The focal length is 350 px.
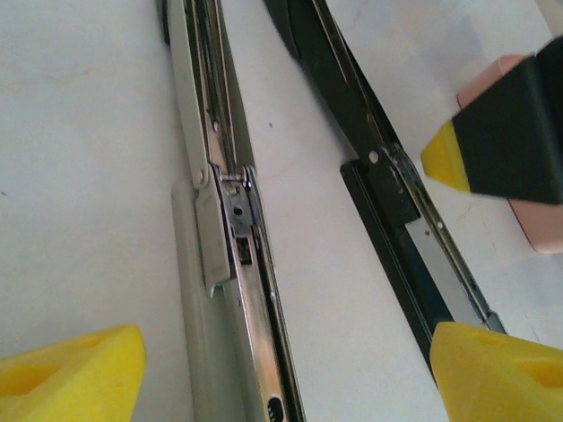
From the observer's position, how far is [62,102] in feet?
0.459

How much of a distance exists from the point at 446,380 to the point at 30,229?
13.7cm

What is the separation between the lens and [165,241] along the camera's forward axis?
143mm

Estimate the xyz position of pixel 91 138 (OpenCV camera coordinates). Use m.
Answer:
(-0.077, -0.029, 0.141)

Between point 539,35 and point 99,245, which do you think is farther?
point 539,35

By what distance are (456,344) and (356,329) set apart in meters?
0.101

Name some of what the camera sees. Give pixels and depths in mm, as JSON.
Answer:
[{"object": "black stapler", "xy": [389, 197], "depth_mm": 198}, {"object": "silver stapler", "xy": [229, 230], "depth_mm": 130}]

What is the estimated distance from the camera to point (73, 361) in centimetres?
7.1

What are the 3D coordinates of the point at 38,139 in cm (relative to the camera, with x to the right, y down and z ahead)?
(-9.1, -2.7, 13.1)

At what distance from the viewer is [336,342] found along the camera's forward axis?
0.556 feet

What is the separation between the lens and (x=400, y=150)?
20.3 centimetres

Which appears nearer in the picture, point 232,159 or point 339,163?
point 232,159

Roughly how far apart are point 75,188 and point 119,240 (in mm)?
25

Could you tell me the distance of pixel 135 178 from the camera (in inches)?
5.73

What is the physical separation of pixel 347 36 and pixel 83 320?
251mm

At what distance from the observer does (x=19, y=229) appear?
11.9cm

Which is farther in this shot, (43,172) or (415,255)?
(415,255)

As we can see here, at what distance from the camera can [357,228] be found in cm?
20.2
